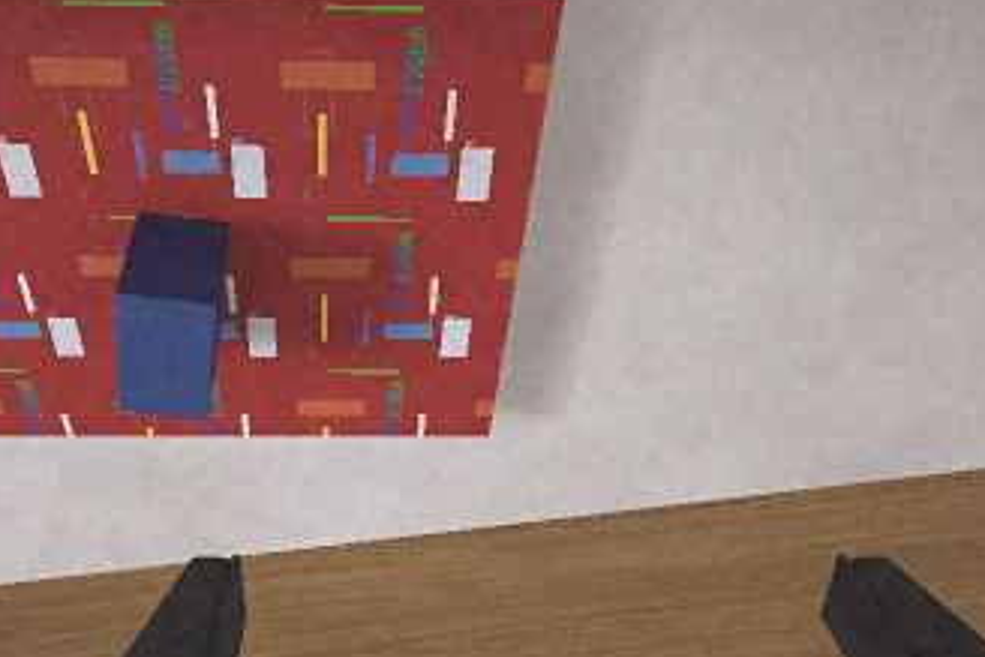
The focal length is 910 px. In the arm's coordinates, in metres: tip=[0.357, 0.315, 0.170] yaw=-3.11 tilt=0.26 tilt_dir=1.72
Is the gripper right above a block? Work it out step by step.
Block: pixel (169, 316)
Where the gripper would land: (438, 12)
Offset right in the picture ~ -0.066 m
Offset up in the picture ~ -0.059 m
Picture right, in the arm's axes = (cos(yaw), sin(yaw)) = (cos(-3.11), sin(-3.11)) = (-1.000, -0.032)
Picture up, in the arm's axes = (-sin(yaw), cos(yaw)) = (0.032, -1.000)
Move = offset right * picture right + offset up * picture up = -0.066 * (-1.000, -0.032) + (-0.059) * (0.032, -1.000) = (0.064, 0.061) m
Goal = tip + move = (0.357, 0.315) + (0.064, 0.061) = (0.421, 0.376) m
Distance to move = sqrt(0.064**2 + 0.061**2) = 0.088 m
Lined up (within 0.02 m)? 0.088 >= 0.02, so no
